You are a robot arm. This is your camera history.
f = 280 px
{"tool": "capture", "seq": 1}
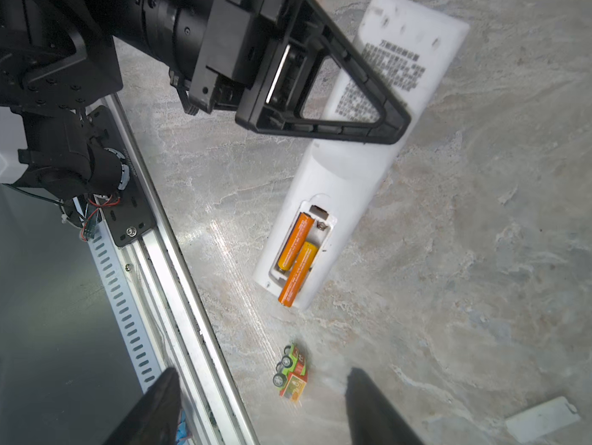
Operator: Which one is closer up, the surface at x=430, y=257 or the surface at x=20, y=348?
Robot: the surface at x=430, y=257
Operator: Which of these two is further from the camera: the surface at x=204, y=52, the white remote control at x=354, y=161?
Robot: the white remote control at x=354, y=161
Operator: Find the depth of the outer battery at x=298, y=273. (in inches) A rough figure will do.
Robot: 8 inches
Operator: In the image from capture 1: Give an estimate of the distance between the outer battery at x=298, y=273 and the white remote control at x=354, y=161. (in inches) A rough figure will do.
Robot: 3 inches
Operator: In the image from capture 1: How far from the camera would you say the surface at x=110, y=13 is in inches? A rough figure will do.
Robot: 6 inches
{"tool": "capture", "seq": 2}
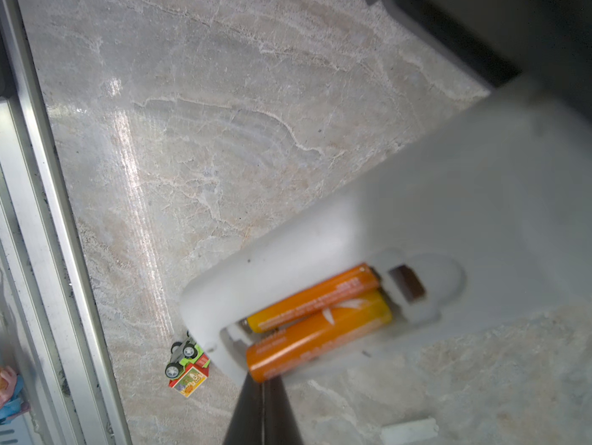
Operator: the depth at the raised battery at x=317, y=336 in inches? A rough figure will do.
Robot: 3 inches
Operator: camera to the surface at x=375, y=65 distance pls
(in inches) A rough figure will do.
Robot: 10 inches
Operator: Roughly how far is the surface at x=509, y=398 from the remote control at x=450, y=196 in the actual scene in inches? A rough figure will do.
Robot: 16 inches
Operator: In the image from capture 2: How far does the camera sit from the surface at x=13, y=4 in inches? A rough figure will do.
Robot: 8 inches
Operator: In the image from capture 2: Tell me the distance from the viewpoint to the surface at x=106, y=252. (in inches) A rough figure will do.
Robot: 10 inches
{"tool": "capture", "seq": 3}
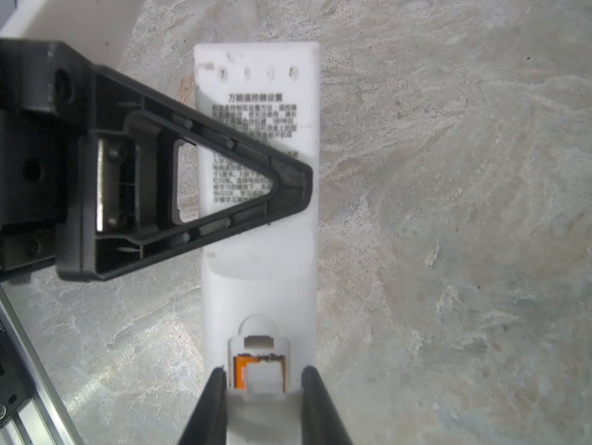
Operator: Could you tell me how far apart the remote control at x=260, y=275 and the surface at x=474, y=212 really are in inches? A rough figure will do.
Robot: 10 inches
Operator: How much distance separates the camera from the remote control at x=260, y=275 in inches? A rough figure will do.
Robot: 4 inches
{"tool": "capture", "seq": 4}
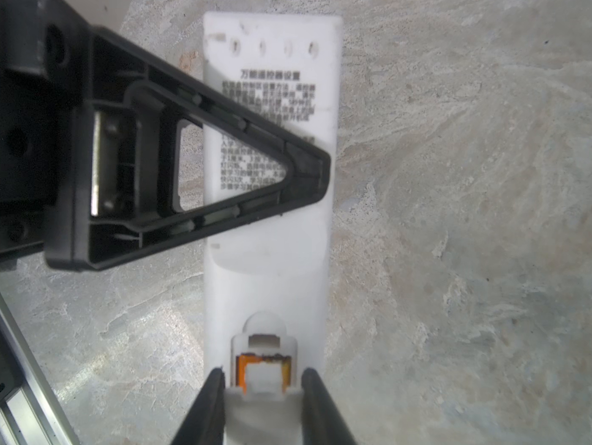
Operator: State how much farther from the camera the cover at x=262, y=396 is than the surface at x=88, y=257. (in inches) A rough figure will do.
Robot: 1 inch
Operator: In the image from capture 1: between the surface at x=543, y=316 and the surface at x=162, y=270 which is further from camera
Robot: the surface at x=162, y=270
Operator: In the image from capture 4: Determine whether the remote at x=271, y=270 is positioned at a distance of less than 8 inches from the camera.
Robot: yes
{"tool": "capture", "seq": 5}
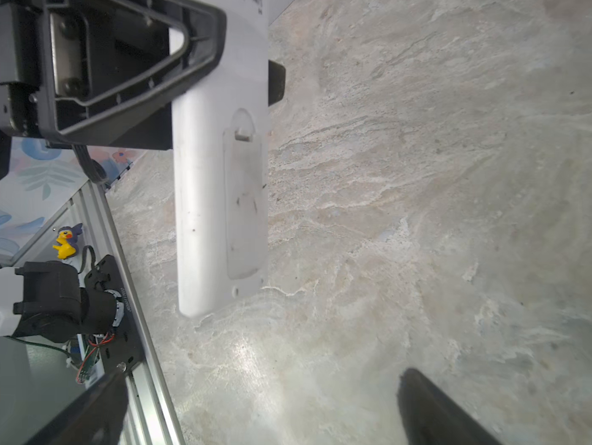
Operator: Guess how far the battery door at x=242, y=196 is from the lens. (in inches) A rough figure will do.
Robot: 5 inches
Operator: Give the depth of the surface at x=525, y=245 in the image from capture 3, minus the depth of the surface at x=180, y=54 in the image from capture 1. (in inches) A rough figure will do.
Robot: 5 inches
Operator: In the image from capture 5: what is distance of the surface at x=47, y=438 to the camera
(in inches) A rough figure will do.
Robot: 2 inches
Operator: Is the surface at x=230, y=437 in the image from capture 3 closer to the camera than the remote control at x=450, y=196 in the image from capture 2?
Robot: no
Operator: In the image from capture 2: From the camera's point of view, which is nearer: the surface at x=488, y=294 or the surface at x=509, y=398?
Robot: the surface at x=488, y=294
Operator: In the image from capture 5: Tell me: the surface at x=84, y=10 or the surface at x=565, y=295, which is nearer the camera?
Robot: the surface at x=84, y=10
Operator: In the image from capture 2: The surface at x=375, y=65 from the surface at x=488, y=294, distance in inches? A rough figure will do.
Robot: 9 inches
